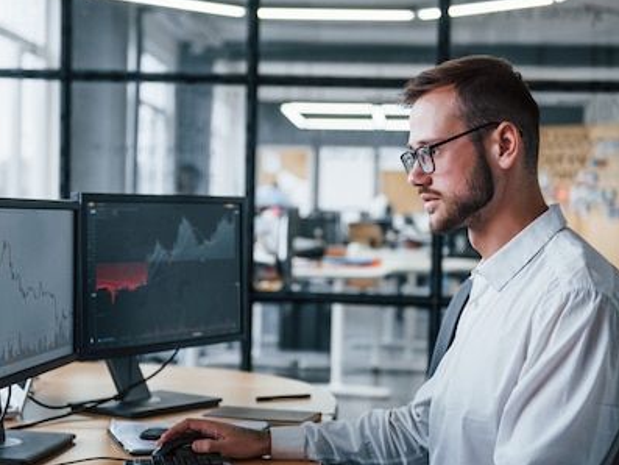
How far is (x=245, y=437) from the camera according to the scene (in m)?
1.92

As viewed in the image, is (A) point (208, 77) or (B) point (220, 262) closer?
(B) point (220, 262)

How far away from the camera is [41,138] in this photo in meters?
3.68

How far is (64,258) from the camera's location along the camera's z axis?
2170 millimetres

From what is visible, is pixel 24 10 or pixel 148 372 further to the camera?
pixel 24 10

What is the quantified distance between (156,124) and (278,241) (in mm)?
603

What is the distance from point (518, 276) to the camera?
5.72ft

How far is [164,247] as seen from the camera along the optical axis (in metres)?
2.45

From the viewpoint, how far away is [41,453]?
1.87m

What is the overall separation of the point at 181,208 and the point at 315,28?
138 cm

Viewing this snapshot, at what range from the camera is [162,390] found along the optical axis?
8.58 ft

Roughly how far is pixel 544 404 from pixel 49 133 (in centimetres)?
264

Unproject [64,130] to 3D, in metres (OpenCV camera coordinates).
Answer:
(-0.86, -0.36, 3.57)

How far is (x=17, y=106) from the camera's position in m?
4.07

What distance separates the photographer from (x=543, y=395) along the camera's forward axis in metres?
1.47

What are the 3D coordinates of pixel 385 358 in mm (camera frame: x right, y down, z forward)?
(282, 464, 3761)

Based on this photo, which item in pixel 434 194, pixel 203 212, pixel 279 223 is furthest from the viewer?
pixel 279 223

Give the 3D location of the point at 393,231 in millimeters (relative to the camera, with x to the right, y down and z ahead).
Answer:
(310, -2, 3774)

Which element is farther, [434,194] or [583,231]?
[583,231]

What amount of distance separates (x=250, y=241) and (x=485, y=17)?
113 centimetres

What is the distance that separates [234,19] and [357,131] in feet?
1.91

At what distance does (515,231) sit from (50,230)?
0.94m

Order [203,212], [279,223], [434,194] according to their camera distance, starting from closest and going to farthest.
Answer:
1. [434,194]
2. [203,212]
3. [279,223]
